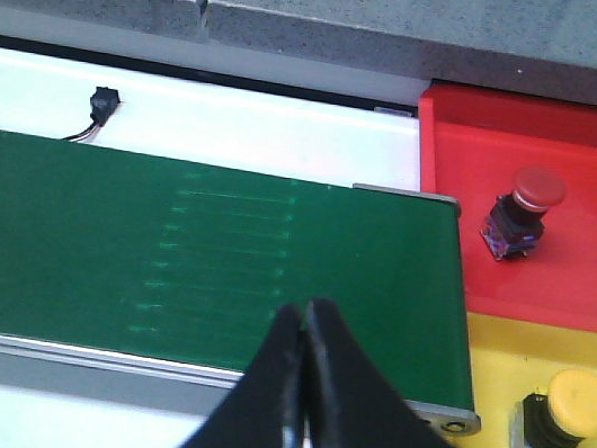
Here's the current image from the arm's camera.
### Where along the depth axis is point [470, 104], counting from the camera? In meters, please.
0.516 m

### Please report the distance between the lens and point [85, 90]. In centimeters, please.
52.2 cm

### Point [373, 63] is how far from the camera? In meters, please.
0.494 m

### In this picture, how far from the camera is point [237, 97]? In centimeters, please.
53.9 cm

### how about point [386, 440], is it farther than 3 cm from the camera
yes

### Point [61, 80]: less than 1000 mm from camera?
yes

